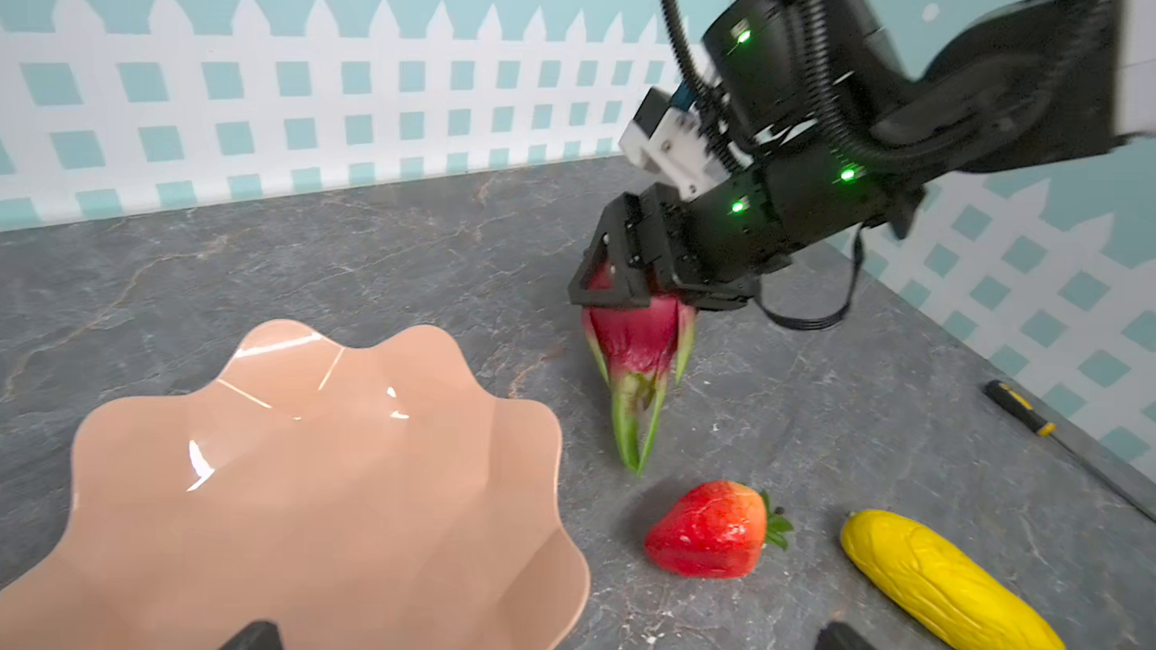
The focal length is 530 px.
[request] Quick one: in the image, is the strawberry at x=715, y=529 right of the yellow bumpy oblong fruit at x=904, y=555 or left of it?
[reply] Left
[request] Is the strawberry at x=715, y=529 narrow enough to go between the gripper's fingers at their full opening of 3.9 cm?
[reply] No
